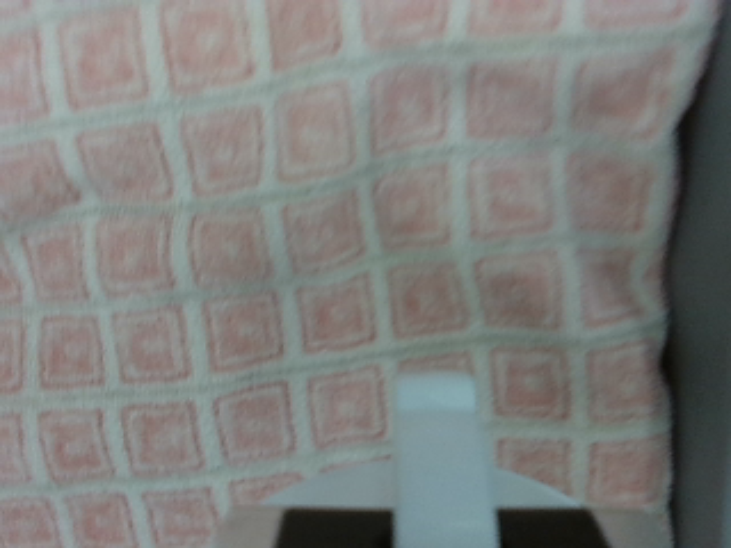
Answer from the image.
> Pick the nearer of the point at (709,176) and the point at (309,457).
The point at (709,176).
> Taking depth into account, what's the distance between the point at (709,176) and the point at (199,39)?
11.0 centimeters.
> Depth estimate for the point at (199,39), please.
14.8 centimeters.
> depth from camera for the point at (243,266)
16.1 centimeters.
> please estimate depth for the point at (12,293)
17.3 centimeters.
> distance camera the point at (576,266)
15.5 centimeters.
> For this image, determine the depth of the point at (622,247).
16.0 centimeters.
> Estimate, in the real 3D scene, the distance from the point at (309,457) to the point at (243,266).
5.1 centimeters.
